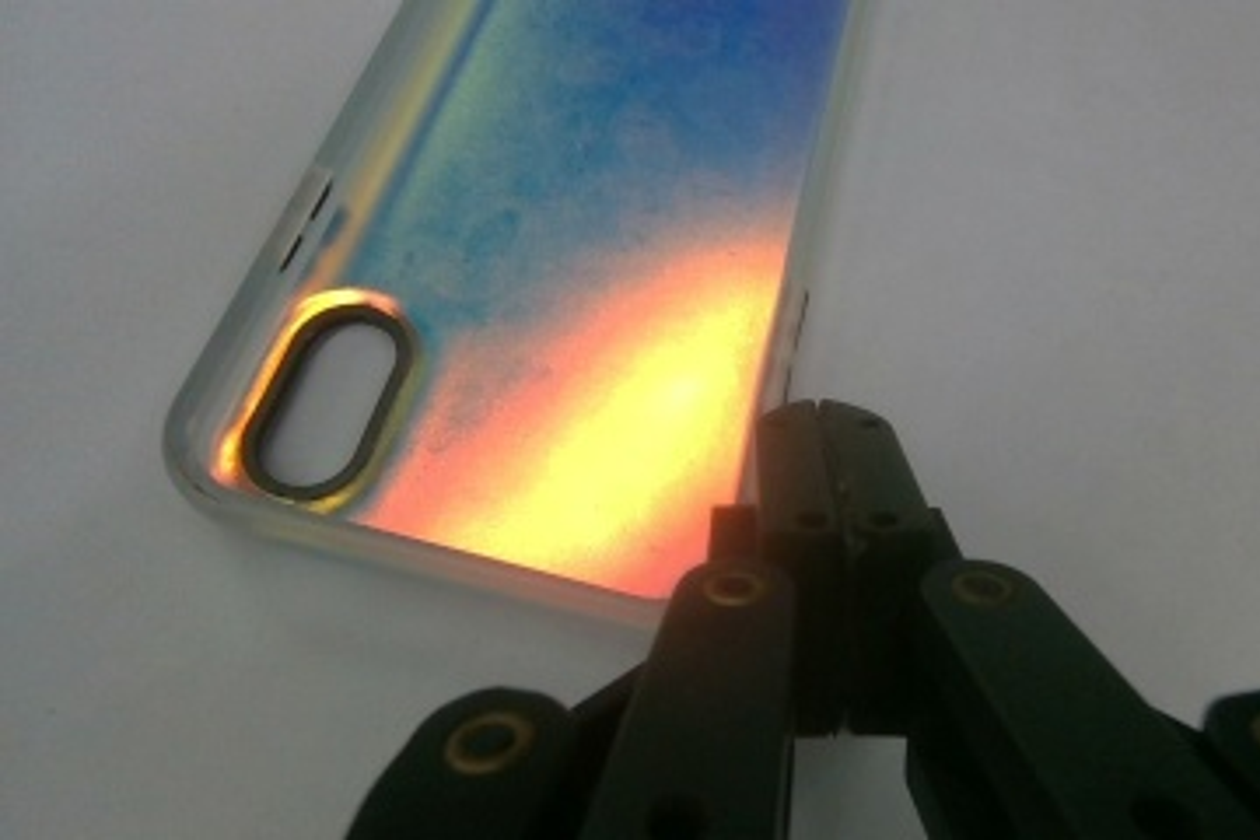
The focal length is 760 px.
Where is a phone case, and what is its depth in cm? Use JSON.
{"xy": [554, 204], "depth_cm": 12.3}
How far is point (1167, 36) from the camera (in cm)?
16.0
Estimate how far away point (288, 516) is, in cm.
10.2
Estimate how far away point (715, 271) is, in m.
0.124
